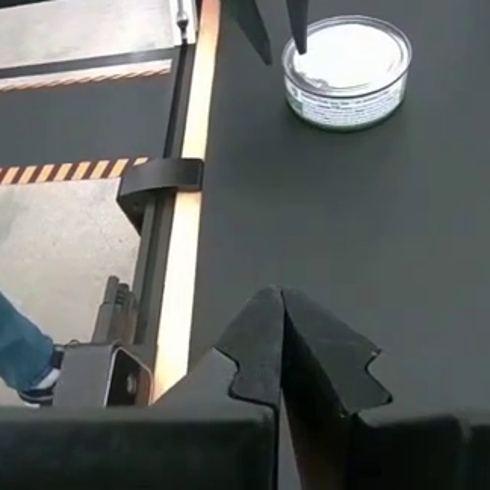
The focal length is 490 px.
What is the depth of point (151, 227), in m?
0.32
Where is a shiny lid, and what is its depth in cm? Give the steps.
Location: (357, 59)
Endpoints: (283, 55), (410, 55)
Apparent size = 410 - 283 = 127 px
True size: about 8.3 cm
Distance = focal length * true size / apparent size = 490 * 8.3 / 127 = 32.0 cm
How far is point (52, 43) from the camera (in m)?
1.99
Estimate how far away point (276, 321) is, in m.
0.09
